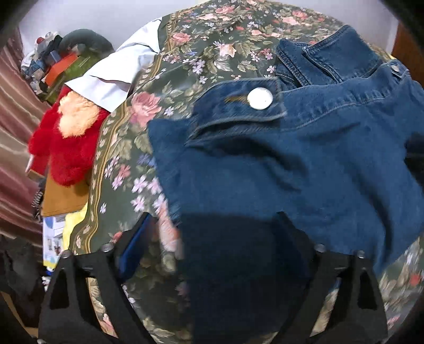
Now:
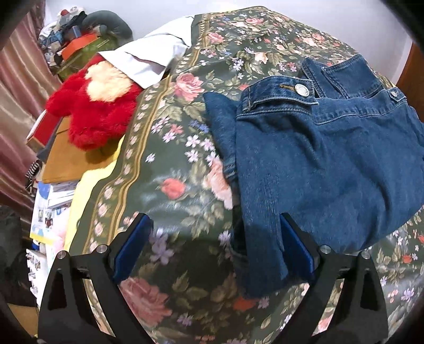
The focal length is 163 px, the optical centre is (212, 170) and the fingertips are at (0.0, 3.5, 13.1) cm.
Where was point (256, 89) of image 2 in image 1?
[201, 106]
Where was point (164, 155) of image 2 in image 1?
[113, 205]
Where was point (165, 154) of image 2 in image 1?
[114, 203]
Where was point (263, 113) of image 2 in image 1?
[209, 140]
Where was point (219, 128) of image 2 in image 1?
[159, 169]
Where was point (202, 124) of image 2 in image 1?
[152, 158]
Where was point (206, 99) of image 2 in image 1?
[150, 130]
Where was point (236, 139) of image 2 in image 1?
[179, 179]
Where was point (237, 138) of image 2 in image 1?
[181, 177]
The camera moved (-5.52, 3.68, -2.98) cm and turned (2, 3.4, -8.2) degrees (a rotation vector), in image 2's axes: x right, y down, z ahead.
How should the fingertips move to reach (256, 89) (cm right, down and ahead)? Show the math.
Match in image 1: (201, 106)
Lens distortion: too large to triangulate
Depth by eye ≈ 15.2 cm
Right of the camera ≈ 4.7 cm
Down from the camera ≈ -8.5 cm
Offset = (right, down, depth) − fingertips = (4.7, -8.5, 15.2) − (0.0, 3.5, 13.1) = (4.7, -12.0, 2.1) cm
Between the fingers? no
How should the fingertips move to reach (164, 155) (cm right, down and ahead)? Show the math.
Match in image 1: (113, 205)
Lens distortion: too large to triangulate
Depth by eye ≈ 14.9 cm
Right of the camera ≈ -4.6 cm
Down from the camera ≈ -1.4 cm
Offset = (right, down, depth) − fingertips = (-4.6, -1.4, 14.9) − (0.0, 3.5, 13.1) = (-4.6, -4.9, 1.8) cm
Between the fingers? no
